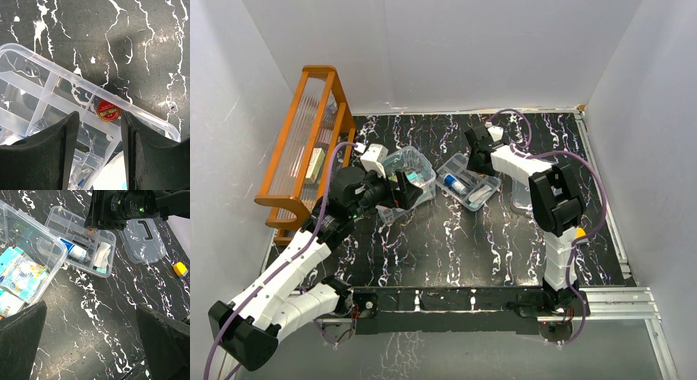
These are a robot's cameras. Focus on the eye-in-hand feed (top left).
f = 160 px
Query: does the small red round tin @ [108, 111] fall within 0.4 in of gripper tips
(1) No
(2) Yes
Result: 1
